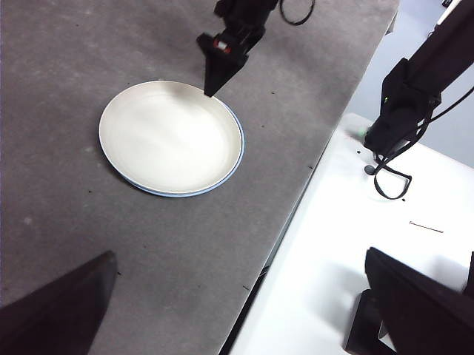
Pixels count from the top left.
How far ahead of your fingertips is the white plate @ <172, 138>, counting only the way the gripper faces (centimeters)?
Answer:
Roughly 40.3cm.
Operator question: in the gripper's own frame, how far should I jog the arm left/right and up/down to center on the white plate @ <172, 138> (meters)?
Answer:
It's 0.110m to the left and 0.054m down.
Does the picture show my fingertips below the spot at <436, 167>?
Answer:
Yes.
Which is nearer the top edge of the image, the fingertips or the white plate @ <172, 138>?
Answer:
The white plate @ <172, 138> is closer to the top edge than the fingertips.
